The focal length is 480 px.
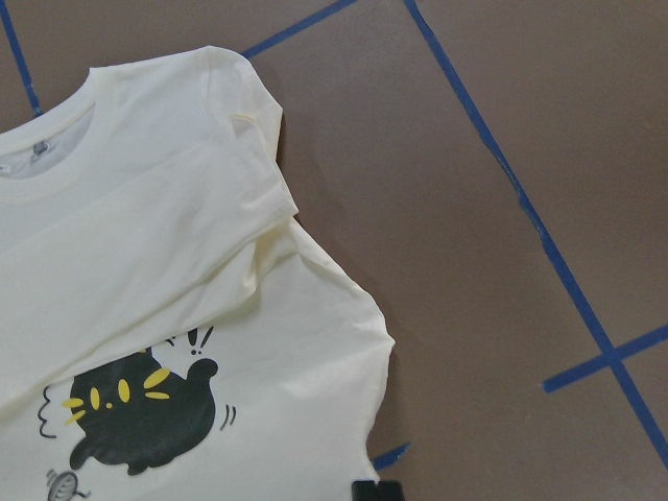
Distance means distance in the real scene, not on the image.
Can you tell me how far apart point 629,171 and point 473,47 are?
176 millimetres

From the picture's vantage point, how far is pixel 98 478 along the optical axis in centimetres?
43.2

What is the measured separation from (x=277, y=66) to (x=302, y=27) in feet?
0.153

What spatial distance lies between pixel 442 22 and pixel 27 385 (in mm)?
525

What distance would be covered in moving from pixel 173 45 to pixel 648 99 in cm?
45.5

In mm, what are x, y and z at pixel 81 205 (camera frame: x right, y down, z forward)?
(-254, -44, 484)

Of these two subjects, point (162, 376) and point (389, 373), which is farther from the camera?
point (162, 376)

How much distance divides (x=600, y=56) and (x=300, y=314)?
1.153 feet

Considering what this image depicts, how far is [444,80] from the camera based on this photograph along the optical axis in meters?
0.447

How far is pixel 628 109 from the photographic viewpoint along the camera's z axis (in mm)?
415

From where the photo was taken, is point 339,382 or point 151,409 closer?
point 339,382

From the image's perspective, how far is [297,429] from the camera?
404mm

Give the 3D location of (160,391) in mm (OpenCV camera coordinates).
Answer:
(-158, 130, 437)

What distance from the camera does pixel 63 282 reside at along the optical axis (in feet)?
1.552

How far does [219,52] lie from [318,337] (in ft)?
0.990

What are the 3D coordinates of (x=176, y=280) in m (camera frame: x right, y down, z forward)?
(-0.149, 0.029, 0.454)

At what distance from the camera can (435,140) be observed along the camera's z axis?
438 millimetres

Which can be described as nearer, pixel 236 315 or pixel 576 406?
pixel 576 406

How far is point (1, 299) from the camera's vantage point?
18.97 inches

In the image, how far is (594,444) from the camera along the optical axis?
375 millimetres

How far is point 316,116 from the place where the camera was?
0.462 metres
